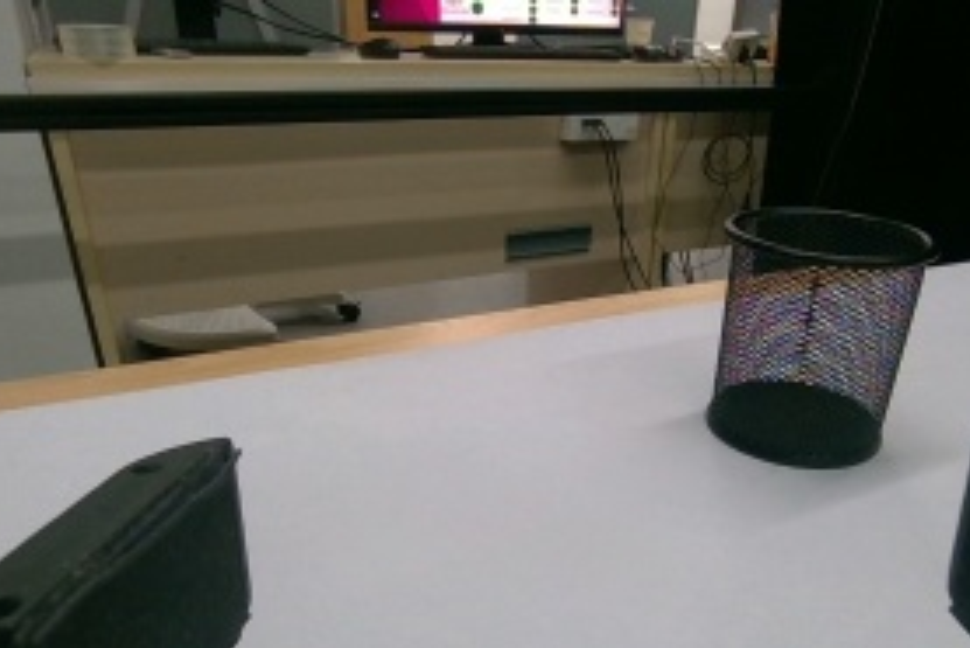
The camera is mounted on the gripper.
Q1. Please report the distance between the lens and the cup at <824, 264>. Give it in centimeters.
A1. Approx. 30.0 cm.

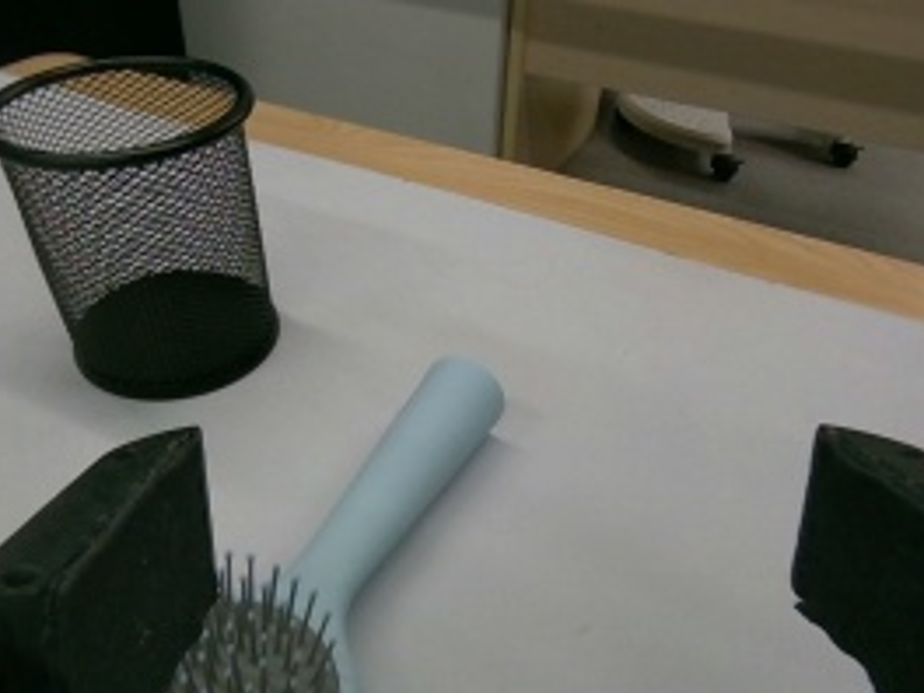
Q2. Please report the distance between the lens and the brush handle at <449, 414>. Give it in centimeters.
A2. Approx. 25.9 cm.

